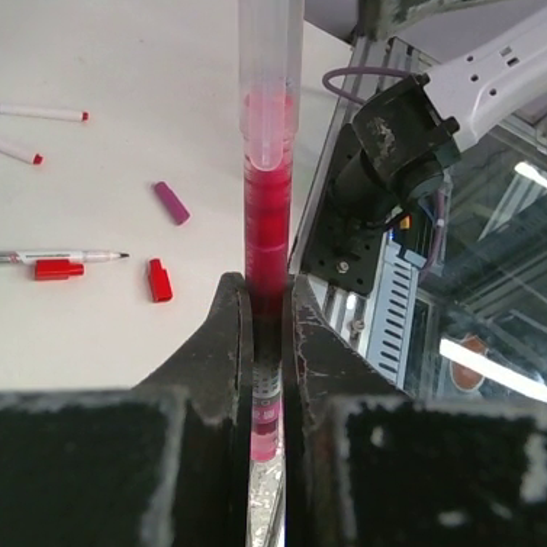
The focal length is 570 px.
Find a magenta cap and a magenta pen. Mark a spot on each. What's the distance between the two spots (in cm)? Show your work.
Magenta cap: at (173, 205), depth ≈ 48.6 cm
Magenta pen: at (270, 157), depth ≈ 10.7 cm
Difference across the image ≈ 8.6 cm
Depth difference = 48.6 − 10.7 = 37.9 cm
Total distance = √(difference across the image² + depth difference²) = √(8.6² + 37.9²) = 38.9 cm
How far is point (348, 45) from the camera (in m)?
0.718
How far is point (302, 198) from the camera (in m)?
0.555
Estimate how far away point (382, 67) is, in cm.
70.0
